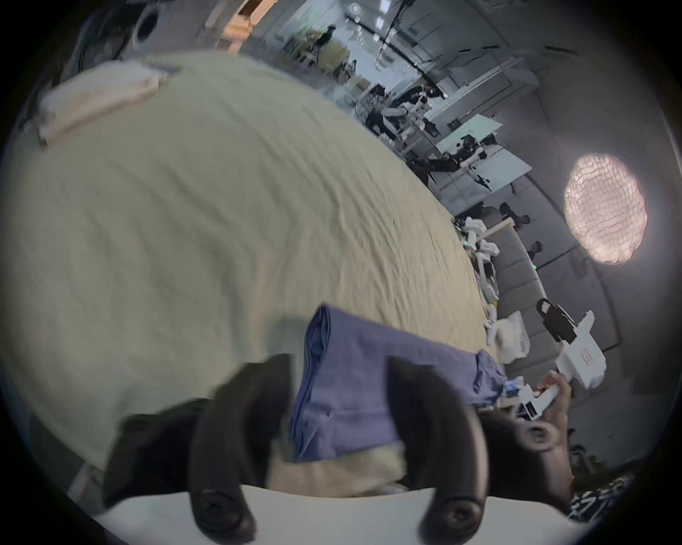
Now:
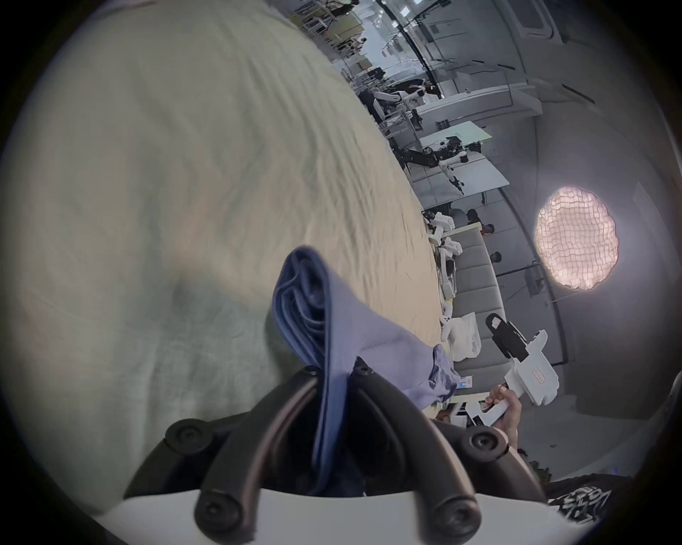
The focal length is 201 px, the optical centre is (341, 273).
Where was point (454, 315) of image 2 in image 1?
[499, 317]
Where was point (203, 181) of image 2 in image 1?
[259, 256]
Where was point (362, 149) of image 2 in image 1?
[378, 182]
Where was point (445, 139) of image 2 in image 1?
[460, 140]
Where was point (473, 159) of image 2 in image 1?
[492, 153]
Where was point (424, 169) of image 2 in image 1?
[448, 174]
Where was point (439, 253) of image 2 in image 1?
[476, 258]
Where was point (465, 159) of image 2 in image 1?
[483, 155]
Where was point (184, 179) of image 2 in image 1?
[247, 258]
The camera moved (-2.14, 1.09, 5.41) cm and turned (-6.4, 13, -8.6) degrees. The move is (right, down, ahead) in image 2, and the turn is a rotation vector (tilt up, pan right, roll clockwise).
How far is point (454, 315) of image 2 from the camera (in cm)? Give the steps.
Match in image 1: (499, 317)
Lens distortion: too large to triangulate
Depth ≈ 110.8 cm
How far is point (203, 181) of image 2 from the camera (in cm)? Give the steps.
Match in image 1: (259, 256)
Lens distortion: too large to triangulate
Depth ≈ 10.2 cm
